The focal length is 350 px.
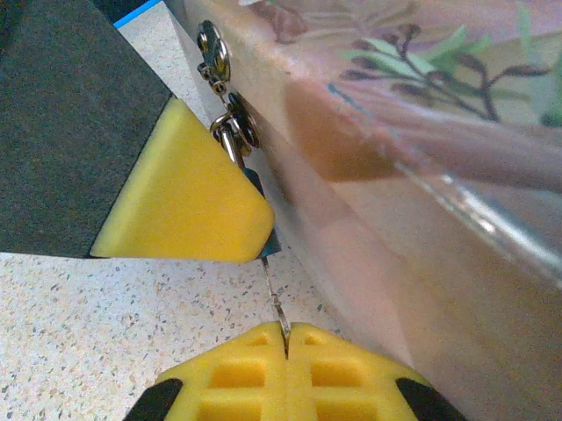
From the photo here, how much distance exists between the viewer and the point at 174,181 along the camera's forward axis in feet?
0.230

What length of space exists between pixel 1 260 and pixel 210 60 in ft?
0.853

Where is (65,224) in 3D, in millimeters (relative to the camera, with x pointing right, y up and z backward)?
(-42, -2, -66)

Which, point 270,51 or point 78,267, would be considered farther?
point 78,267

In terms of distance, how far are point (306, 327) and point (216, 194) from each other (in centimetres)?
4.0

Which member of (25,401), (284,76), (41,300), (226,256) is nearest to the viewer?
(284,76)

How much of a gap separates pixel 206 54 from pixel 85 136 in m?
0.040

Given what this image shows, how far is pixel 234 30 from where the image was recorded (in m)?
0.071

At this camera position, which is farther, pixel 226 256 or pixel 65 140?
pixel 226 256

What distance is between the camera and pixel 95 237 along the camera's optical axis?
67mm

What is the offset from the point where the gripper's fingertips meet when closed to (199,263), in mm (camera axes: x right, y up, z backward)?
(-46, 8, -95)

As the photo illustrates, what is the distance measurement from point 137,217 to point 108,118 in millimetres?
20

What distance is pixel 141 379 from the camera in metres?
0.158

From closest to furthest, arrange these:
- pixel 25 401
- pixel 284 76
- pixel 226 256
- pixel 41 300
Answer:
1. pixel 284 76
2. pixel 226 256
3. pixel 25 401
4. pixel 41 300

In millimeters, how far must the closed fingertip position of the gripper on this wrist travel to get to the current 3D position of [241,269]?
86

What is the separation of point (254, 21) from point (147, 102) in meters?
0.027

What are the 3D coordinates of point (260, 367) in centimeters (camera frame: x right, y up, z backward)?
(-0.5, -3.2, -7.0)

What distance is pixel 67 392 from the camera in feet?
0.547

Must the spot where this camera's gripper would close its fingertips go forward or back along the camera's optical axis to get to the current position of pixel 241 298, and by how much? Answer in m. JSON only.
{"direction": "forward", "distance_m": 0.073}

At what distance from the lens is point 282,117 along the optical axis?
69 mm

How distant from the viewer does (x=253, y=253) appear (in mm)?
90

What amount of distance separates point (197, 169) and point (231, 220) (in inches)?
0.62

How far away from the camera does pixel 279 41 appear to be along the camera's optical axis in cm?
6.3

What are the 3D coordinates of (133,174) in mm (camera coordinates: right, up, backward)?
(-29, 8, -67)

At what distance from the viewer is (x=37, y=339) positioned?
19.3cm

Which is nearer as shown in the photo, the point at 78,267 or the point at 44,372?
the point at 44,372

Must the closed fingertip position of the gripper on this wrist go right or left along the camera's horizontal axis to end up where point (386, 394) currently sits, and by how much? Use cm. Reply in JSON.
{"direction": "right", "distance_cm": 1.7}
